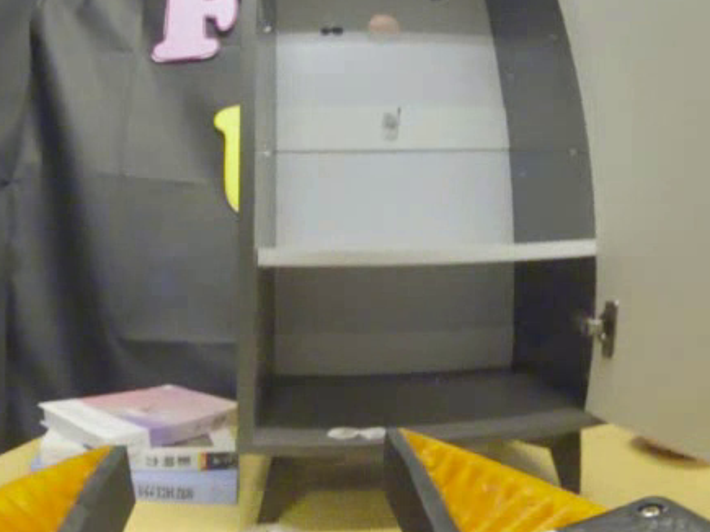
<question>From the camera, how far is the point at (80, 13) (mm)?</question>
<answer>1106</answer>
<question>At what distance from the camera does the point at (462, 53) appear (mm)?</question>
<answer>788</answer>
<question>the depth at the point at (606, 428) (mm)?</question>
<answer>780</answer>
